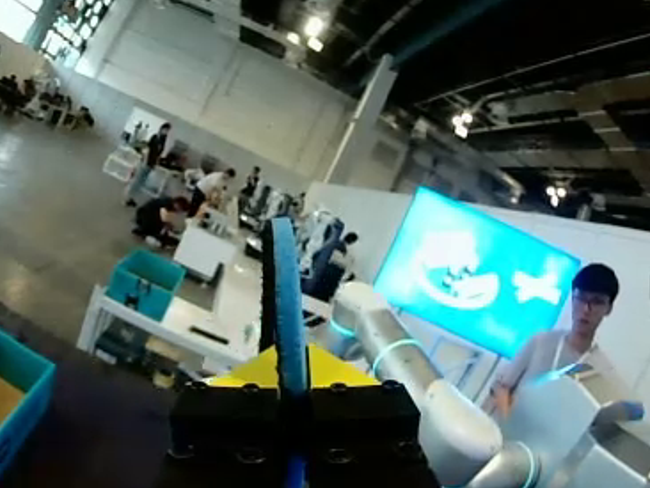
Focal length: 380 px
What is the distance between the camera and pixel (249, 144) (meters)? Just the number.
7.38

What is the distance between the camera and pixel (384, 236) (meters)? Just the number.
4.90

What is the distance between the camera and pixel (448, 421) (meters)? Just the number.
0.44

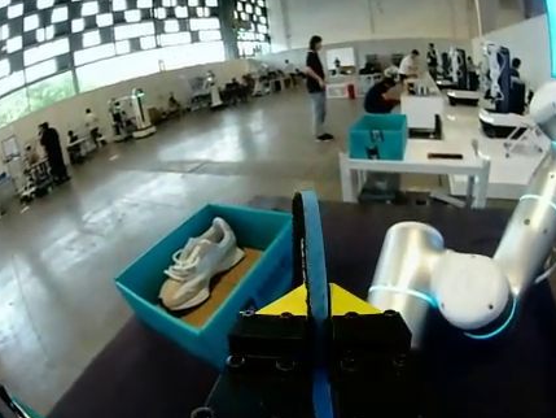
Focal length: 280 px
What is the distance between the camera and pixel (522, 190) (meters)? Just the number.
1.77

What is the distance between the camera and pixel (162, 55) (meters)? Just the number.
7.02

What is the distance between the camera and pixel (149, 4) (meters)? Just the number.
6.03

